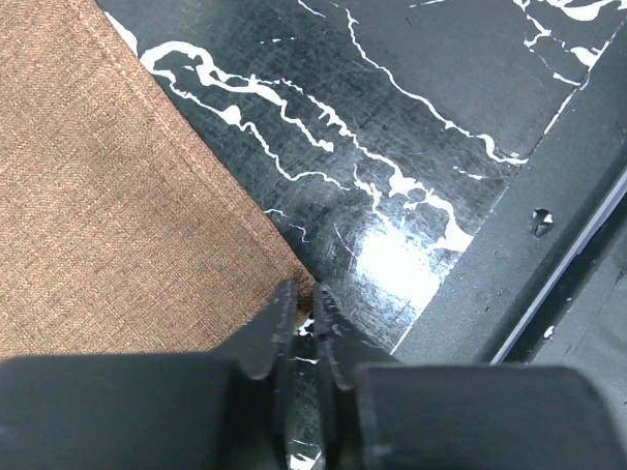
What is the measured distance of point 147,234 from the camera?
154 millimetres

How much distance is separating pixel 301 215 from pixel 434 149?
0.056 metres

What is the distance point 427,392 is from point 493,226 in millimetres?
135

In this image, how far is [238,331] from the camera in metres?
0.097

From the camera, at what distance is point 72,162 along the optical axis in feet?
0.510

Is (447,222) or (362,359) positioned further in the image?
(447,222)

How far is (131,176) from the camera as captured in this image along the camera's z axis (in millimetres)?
155

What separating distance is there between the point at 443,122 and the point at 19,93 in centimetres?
16.4

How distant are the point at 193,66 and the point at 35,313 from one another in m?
0.114

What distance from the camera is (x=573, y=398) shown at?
0.106ft

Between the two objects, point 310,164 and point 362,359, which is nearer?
point 362,359

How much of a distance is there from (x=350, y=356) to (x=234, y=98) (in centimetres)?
11.1

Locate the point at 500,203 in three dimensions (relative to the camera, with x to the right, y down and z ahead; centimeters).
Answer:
(7.4, -1.3, 15.9)

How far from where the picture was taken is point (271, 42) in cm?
15.5

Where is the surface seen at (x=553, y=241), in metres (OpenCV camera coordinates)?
(0.096, 0.003, 0.161)

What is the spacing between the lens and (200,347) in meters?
0.154

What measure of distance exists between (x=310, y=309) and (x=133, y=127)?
97mm

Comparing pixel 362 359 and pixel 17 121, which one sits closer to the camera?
pixel 362 359

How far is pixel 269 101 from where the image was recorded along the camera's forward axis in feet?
0.507

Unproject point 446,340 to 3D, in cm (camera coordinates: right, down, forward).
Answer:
(5.3, 4.2, 15.8)

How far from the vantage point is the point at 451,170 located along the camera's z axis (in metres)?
0.153
